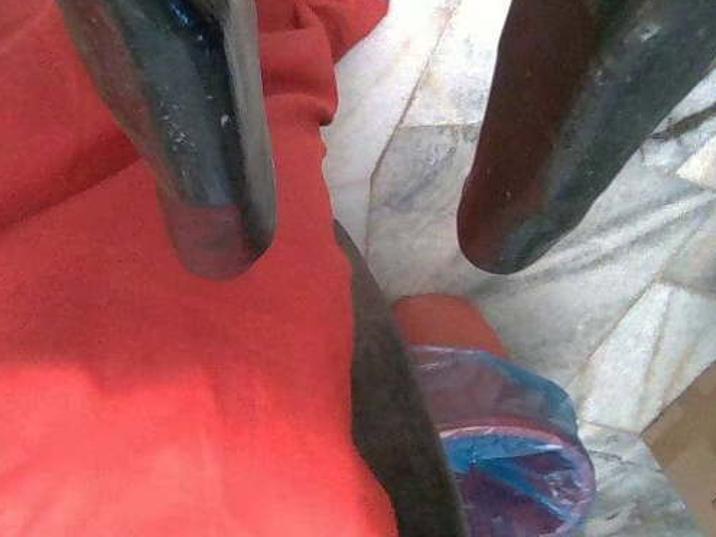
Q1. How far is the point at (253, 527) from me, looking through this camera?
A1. 199 mm

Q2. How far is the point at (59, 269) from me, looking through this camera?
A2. 193 mm

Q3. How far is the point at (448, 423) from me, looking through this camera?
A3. 560 mm

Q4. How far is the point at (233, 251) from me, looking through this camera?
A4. 87 mm

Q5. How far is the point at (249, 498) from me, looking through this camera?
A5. 196 mm

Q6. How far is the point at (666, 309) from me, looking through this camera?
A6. 855 mm

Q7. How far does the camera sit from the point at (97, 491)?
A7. 177 mm

